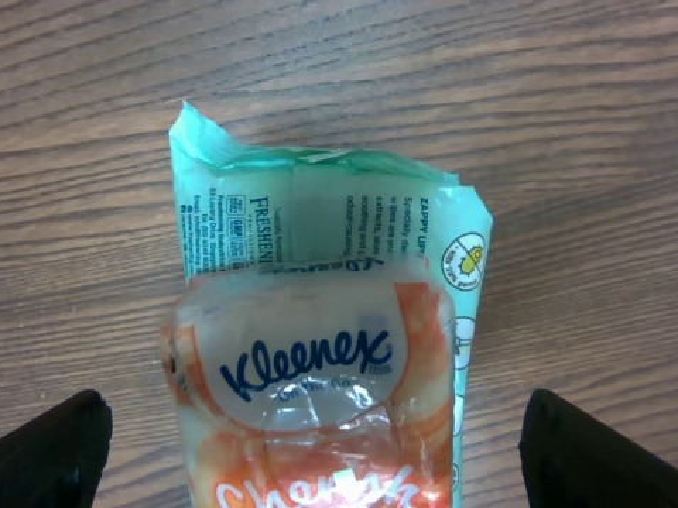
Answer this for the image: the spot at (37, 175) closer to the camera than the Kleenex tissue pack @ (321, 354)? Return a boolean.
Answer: false
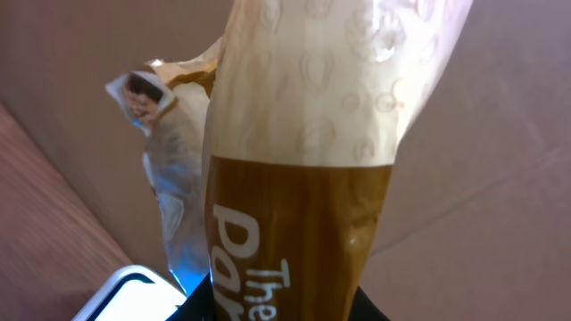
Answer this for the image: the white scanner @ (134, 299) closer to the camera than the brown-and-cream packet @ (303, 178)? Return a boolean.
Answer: false
